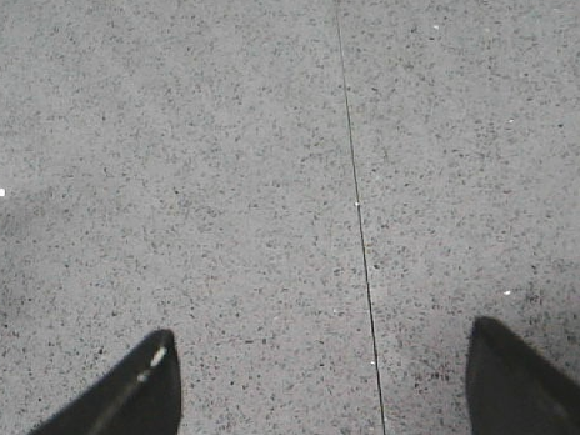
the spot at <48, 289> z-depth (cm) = 41
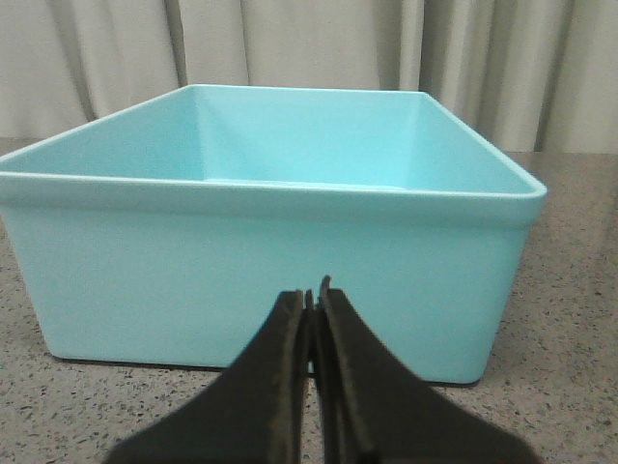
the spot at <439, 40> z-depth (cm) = 65
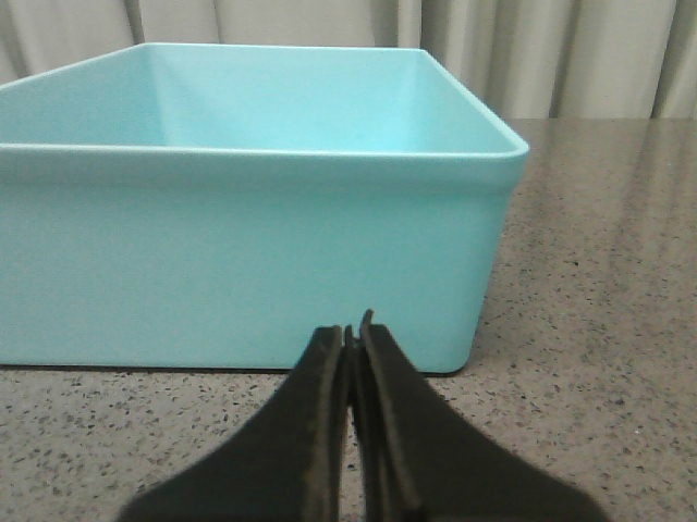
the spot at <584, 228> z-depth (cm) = 37
